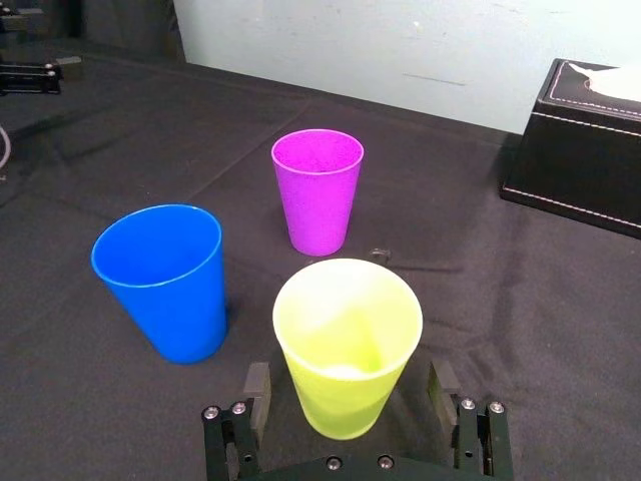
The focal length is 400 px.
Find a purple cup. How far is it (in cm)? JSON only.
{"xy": [317, 191], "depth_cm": 25.9}
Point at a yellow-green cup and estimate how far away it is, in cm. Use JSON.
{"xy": [348, 346], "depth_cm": 22.5}
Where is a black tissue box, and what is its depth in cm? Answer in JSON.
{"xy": [592, 139], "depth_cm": 30.5}
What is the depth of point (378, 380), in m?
0.160
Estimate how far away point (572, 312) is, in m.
0.274
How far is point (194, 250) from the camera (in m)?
0.240
